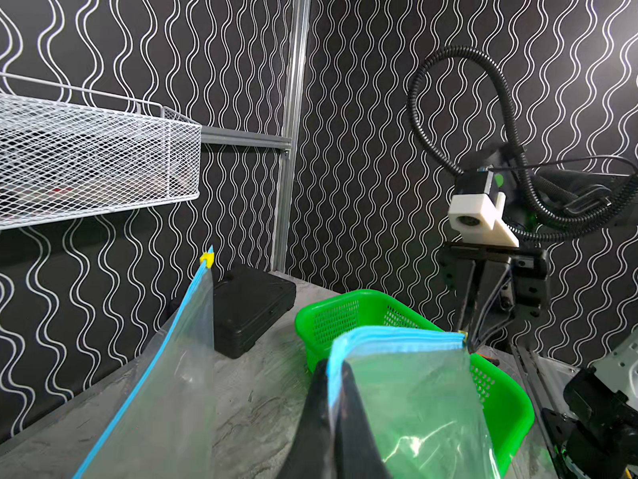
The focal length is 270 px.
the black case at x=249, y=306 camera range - 60.8 cm
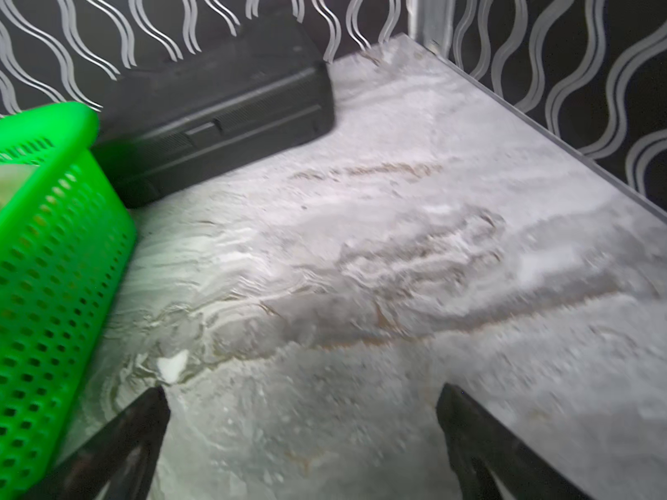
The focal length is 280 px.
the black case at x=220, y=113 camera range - 22.6 cm
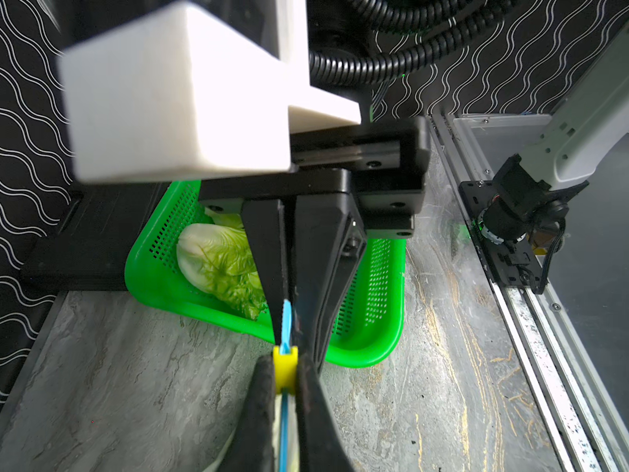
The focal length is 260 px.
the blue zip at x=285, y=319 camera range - 10.2 cm
